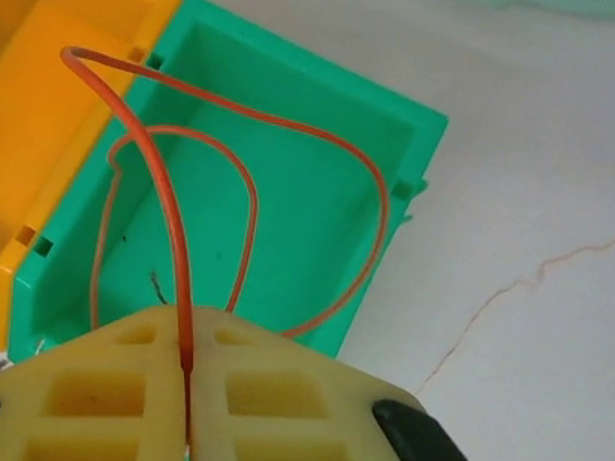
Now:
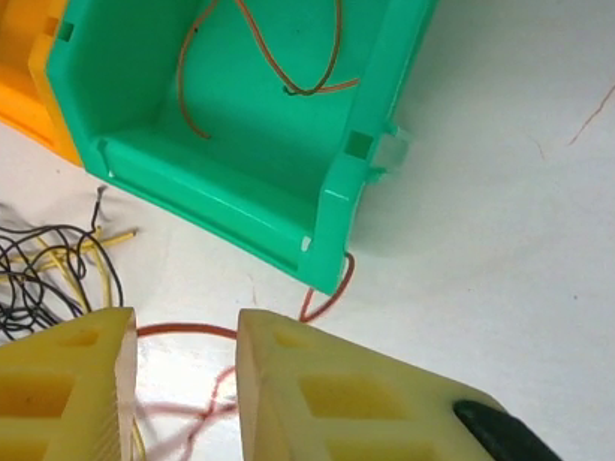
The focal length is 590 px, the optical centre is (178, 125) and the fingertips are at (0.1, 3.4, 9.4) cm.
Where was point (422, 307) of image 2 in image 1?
out of view
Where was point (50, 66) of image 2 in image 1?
[19, 274]
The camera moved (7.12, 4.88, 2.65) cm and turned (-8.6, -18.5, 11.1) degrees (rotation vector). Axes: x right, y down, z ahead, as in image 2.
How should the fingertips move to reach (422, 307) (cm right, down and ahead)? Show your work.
Same point in image 1: out of view, so can't triangulate
Estimated depth ~ 22.4 cm
Right of the camera ~ 9.4 cm
Down from the camera ~ 7.0 cm
From the fingertips = (right, down, depth) - fingertips = (9.4, 7.0, 22.4) - (0.1, 3.4, 9.4) = (9.3, 3.6, 13.0) cm
Between the fingers? no
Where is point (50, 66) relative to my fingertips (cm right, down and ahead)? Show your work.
Same point in image 1: (19, 274)
Lens distortion: small
With the camera's turn undone = (19, 274) rotated by (8.6, 18.5, -11.1) degrees = (235, 188)
Shift in x = 235 - 50 = 185 px
Pixels from centre = 235 - 178 = 57 px
Depth = (focal length * move right - pixels from centre * move ahead) / shift = (590 * 7.12 - 57 * 2.65) / 185 = (4200.8 - 151.05) / 185 = 4049.75 / 185 = 21.9 cm
Right of the camera = (x - centre x) * depth / focal length = (50 - 178) * 21.9 / 590 = -4.8 cm
Down from the camera = (y - centre y) * depth / focal length = (66 - 125) * 21.9 / 590 = -2.2 cm
From the fingertips = (right, down, depth) - fingertips = (-4.8, -2.2, 21.9) - (0.1, 3.4, 9.4) = (-4.9, -5.6, 12.5) cm
Between the fingers? no
